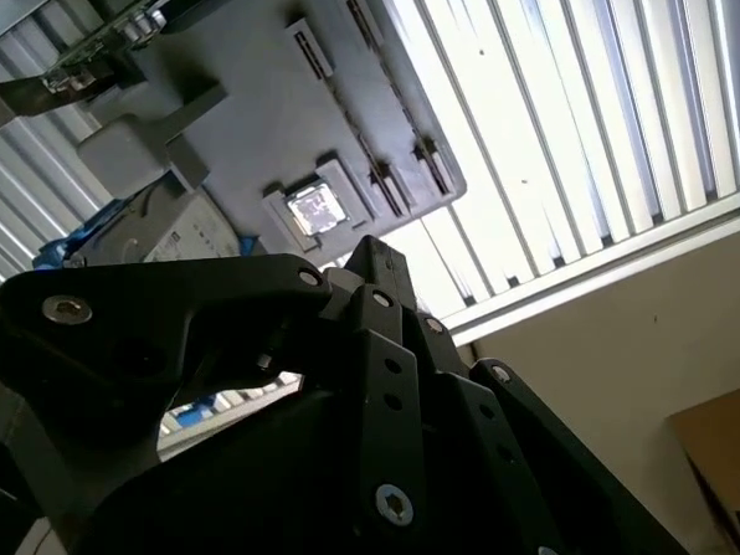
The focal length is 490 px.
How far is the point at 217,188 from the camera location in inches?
14.15

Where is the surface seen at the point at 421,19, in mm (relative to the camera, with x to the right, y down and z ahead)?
(33, -164, 310)

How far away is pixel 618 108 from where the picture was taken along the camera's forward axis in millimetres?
340

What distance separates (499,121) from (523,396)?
277 mm

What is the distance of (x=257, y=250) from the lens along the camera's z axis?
371 millimetres

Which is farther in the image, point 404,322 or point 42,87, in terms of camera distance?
point 42,87

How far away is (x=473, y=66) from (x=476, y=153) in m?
0.060

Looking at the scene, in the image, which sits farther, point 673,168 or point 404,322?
point 673,168

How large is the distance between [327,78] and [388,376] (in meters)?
0.278

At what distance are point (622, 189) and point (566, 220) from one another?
45 mm

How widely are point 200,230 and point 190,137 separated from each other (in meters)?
0.068

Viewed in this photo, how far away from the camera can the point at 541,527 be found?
0.069 meters

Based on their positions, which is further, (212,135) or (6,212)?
(6,212)

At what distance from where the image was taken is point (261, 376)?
0.102 metres

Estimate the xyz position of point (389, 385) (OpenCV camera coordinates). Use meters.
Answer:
(0.003, 0.019, 0.085)

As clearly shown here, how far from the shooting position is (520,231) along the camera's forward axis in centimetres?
39.0

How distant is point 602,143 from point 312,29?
21.7 centimetres

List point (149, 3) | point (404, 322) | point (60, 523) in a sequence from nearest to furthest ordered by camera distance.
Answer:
point (60, 523) → point (404, 322) → point (149, 3)

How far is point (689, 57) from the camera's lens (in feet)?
1.061

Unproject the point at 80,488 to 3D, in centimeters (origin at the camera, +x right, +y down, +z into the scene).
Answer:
(-3.7, 2.7, 6.1)

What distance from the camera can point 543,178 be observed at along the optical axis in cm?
36.7

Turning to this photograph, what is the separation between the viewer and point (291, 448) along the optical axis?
0.072m

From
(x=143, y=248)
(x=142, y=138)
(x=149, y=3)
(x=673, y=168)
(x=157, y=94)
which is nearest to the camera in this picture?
(x=142, y=138)
